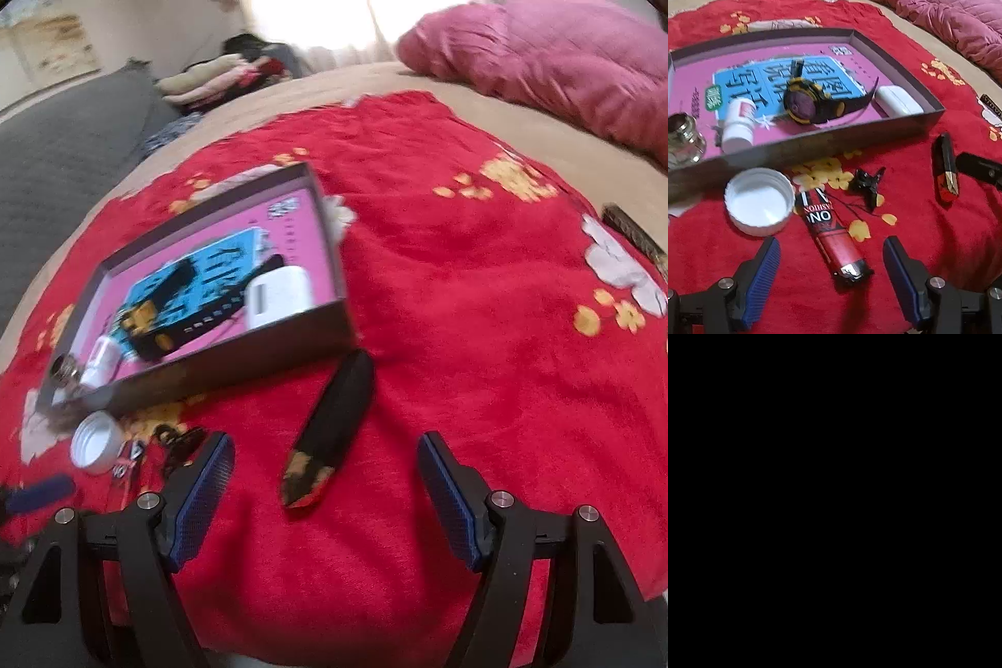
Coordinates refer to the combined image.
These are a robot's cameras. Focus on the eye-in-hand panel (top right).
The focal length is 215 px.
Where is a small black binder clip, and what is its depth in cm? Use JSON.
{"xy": [867, 181], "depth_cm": 17.6}
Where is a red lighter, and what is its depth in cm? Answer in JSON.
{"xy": [832, 237], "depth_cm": 14.3}
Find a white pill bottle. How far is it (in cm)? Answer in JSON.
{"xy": [738, 125], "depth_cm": 15.0}
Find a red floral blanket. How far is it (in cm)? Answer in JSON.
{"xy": [905, 55], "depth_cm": 36.7}
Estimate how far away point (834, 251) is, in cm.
13.7
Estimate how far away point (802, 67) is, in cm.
21.7
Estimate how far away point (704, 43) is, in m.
0.213
